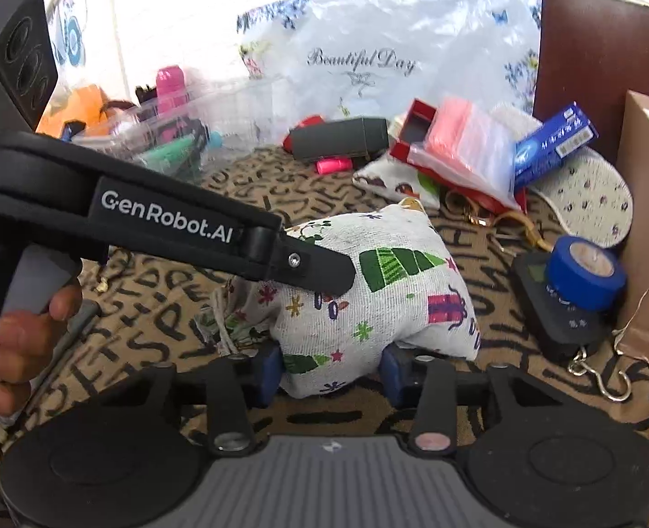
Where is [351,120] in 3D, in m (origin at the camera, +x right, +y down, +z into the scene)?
(0.031, -0.169, 0.374)

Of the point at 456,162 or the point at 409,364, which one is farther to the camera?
the point at 456,162

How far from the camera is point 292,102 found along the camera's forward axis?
0.523m

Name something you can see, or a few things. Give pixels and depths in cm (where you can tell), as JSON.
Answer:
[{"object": "clear tub", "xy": [182, 137]}, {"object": "black hand scale", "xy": [557, 320], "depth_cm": 16.5}, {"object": "blue tape roll", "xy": [584, 274], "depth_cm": 16.2}]

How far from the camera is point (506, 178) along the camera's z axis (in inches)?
11.00

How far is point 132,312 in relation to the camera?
24.2cm

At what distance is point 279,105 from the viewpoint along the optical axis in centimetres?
54.2

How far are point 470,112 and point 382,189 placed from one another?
0.400 feet

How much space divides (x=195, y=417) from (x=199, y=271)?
0.143 metres

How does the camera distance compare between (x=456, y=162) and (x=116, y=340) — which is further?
(x=456, y=162)

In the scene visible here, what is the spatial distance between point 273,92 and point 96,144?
0.314 metres

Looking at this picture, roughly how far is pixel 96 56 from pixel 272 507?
1.323m

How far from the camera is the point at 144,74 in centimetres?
71.9

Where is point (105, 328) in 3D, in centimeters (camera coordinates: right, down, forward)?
(-17.6, 5.2, 22.9)

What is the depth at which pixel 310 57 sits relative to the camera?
1.475 feet

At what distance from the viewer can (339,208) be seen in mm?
334

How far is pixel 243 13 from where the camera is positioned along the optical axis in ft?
1.531

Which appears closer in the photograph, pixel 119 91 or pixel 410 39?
pixel 410 39
